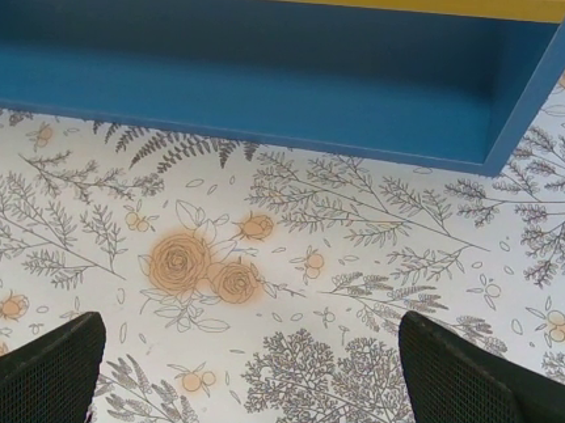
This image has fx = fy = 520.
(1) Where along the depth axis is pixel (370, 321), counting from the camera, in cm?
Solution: approximately 30.6 cm
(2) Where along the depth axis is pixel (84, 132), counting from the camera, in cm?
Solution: approximately 38.2 cm
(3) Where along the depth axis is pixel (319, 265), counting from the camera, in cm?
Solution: approximately 32.4 cm
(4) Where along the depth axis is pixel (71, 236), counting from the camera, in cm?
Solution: approximately 34.9 cm
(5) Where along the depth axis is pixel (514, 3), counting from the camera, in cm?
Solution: approximately 21.4 cm
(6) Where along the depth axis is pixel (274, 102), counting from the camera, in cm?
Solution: approximately 36.2 cm
